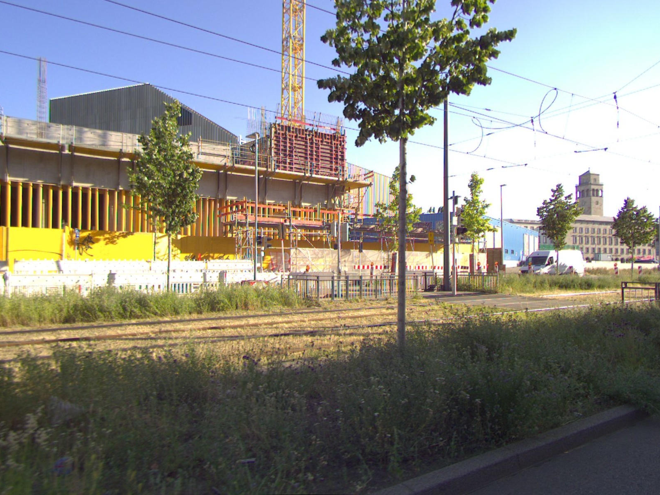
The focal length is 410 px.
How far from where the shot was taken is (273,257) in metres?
28.1

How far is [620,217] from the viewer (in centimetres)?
3178

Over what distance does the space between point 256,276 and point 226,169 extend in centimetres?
1597

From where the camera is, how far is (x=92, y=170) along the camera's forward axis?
948 inches

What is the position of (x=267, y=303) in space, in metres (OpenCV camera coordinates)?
(-2.01, 1.71, 12.78)

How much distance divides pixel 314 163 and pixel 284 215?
26.4 feet

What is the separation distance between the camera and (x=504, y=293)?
1757 cm

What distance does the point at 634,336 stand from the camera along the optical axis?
581 cm

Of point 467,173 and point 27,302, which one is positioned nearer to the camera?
point 27,302

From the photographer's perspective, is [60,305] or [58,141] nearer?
[60,305]

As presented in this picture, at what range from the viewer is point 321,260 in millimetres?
27125

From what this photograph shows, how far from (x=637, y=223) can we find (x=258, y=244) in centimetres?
2831

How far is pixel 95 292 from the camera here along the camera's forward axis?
1057 cm

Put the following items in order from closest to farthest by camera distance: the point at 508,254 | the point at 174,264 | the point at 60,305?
the point at 60,305
the point at 174,264
the point at 508,254

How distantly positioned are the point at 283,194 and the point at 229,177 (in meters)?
4.42

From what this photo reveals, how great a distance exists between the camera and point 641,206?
31262 mm

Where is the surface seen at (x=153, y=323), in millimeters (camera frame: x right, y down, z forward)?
(-4238, 1746, 9518)

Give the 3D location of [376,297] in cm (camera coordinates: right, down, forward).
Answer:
(172, 179, 1531)

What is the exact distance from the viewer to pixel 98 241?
816 inches

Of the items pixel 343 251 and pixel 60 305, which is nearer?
pixel 60 305

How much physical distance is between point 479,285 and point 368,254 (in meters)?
10.3

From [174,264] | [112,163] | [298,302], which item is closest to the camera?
[298,302]

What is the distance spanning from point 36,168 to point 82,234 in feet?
19.6
